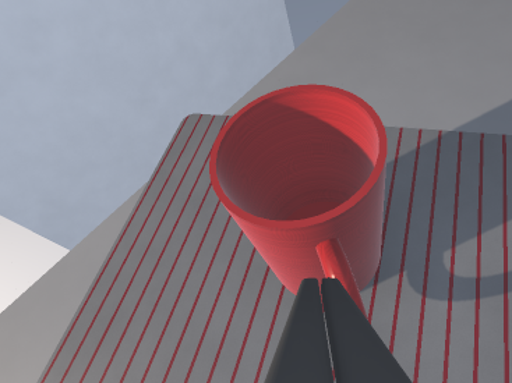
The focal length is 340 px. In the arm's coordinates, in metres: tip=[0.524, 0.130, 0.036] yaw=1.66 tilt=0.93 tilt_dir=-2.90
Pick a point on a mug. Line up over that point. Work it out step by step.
Mug: pixel (304, 177)
Spot straight below the gripper: (341, 336)
Offset right in the image ≈ -0.011 m
Offset up in the image ≈ 0.088 m
Image right, in the arm's axes = (cos(yaw), sin(yaw)) = (cos(1.66), sin(1.66)) = (-0.089, 0.996)
Image up, in the arm's axes = (-sin(yaw), cos(yaw)) = (-0.996, -0.089)
Move = offset right × image right + offset up × image up = -0.011 × (-0.089, 0.996) + 0.088 × (-0.996, -0.089) = (-0.087, -0.019) m
Target = tip + move = (0.524, 0.130) + (-0.087, -0.019) = (0.437, 0.111) m
Length of the move = √((-0.087)² + (-0.019)²) = 0.089 m
Lined up before the move (within 0.02 m)? 0.089 ≥ 0.02, so no
